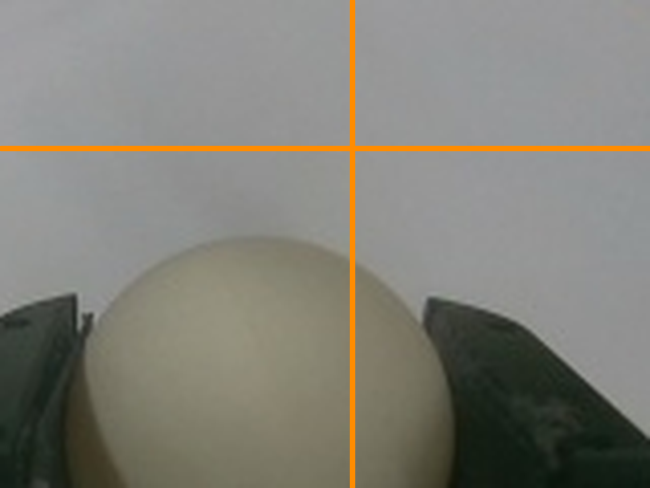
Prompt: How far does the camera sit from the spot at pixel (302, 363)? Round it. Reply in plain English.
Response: I'd say 0.08 m.

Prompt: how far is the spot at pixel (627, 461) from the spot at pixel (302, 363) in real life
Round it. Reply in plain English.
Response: Approximately 0.03 m.

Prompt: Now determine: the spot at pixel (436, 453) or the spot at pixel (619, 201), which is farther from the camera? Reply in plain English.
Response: The spot at pixel (619, 201).

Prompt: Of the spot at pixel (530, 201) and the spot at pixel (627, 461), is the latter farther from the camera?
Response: no

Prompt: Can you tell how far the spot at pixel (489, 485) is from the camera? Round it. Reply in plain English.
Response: Looks like 0.08 m.

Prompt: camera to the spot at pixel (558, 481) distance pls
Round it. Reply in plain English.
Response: 0.07 m from the camera.

